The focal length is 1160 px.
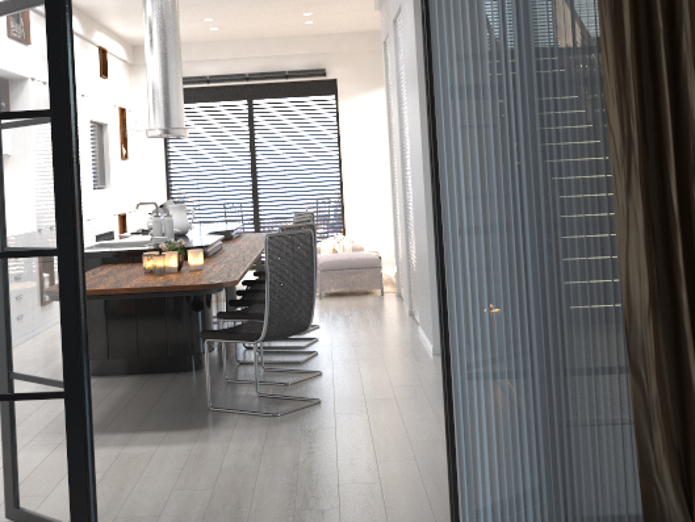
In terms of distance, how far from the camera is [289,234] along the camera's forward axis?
6693 mm

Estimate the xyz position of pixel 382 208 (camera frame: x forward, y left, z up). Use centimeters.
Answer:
(1680, -50, 76)

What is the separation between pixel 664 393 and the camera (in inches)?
155

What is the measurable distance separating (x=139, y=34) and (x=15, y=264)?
38.2 feet

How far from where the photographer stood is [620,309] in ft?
13.2

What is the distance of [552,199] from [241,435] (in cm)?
271

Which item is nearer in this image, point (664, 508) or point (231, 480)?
point (664, 508)

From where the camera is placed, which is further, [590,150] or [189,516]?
[189,516]

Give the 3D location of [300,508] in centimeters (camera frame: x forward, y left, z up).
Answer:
(479, 19, -98)

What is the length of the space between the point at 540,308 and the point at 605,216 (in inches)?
14.9

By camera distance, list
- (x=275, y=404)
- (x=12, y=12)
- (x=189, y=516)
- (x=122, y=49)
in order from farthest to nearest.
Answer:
(x=122, y=49) > (x=275, y=404) > (x=189, y=516) > (x=12, y=12)

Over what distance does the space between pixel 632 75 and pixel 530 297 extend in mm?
810

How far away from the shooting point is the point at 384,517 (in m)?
4.63

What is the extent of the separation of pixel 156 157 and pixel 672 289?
44.0 feet

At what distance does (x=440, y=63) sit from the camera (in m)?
3.98

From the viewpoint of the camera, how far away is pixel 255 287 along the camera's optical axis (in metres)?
9.48

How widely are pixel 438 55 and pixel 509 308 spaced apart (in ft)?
2.90

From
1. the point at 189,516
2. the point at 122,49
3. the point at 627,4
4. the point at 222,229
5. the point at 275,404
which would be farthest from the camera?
the point at 122,49

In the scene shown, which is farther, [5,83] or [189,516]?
[189,516]

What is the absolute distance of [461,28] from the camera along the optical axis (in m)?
3.95

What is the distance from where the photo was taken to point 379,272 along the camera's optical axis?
1263cm

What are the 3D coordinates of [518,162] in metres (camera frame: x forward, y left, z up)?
(4.01, -0.58, 0.34)

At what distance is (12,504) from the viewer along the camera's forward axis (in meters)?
4.31
